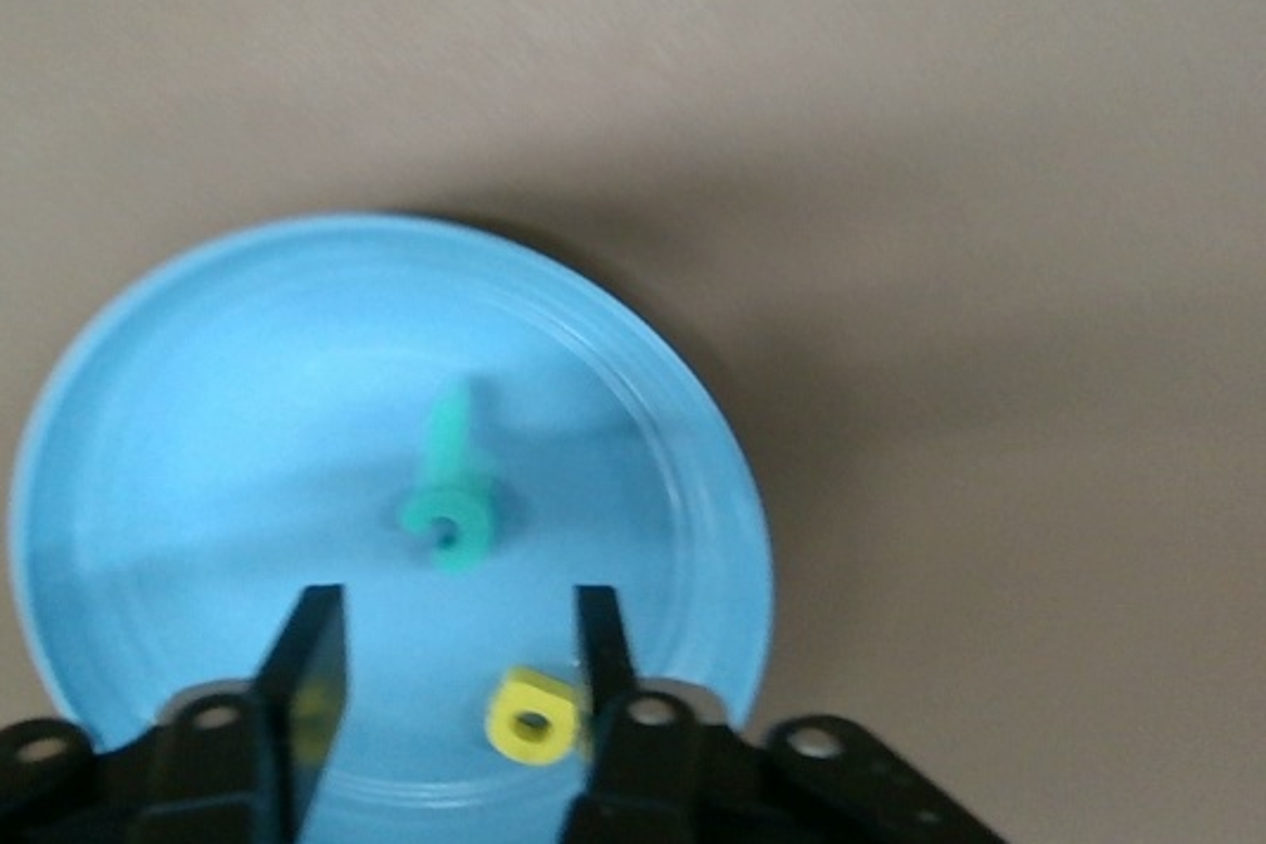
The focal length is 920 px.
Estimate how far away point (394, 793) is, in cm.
26.8
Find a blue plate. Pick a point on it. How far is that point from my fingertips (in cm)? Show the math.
Where the fingertips would meet: pixel (457, 635), depth ≈ 16.4 cm
Blue plate: pixel (219, 456), depth ≈ 25.2 cm
Forward = object depth − fingertip depth = 25.2 − 16.4 = 8.8 cm
Right of the fingertips ≈ -7.1 cm
Down from the fingertips ≈ -1.6 cm
Distance = √(forward² + right² + down²) = √(8.8² + (-7.1)² + (-1.6)²) = 11.4 cm
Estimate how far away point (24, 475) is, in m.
0.23
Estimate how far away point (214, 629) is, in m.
0.26
